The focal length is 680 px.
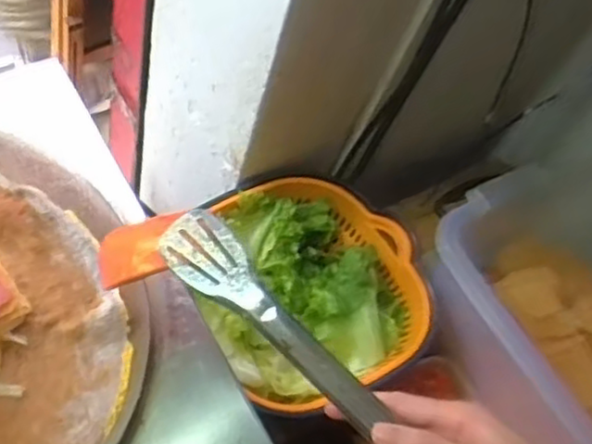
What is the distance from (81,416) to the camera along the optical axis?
1.518ft

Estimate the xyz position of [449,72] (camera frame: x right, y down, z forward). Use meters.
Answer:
(0.147, -0.145, 0.788)

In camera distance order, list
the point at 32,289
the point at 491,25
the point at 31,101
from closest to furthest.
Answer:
the point at 32,289, the point at 31,101, the point at 491,25

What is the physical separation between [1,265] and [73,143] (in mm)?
176

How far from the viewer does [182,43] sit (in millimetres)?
770

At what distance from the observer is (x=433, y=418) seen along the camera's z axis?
0.425 meters

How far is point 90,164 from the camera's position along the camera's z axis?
62.8 centimetres

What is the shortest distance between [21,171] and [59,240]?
0.078m

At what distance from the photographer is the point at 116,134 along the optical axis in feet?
3.646

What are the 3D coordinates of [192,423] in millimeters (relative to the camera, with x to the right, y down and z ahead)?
(-79, 156, 515)

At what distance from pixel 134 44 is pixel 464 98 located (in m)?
0.417

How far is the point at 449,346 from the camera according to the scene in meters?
0.765

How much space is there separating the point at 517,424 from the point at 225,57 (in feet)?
1.485

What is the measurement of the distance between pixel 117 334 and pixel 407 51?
390 mm

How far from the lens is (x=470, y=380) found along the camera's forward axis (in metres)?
0.751

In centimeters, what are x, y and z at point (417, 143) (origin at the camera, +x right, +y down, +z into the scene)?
(13.1, -8.4, 86.6)

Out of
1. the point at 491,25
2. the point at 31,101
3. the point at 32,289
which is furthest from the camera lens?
the point at 491,25

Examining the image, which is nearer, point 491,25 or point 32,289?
point 32,289

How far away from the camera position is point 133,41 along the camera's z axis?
922 millimetres

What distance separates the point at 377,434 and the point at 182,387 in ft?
0.584

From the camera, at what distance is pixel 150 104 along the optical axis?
36.37 inches
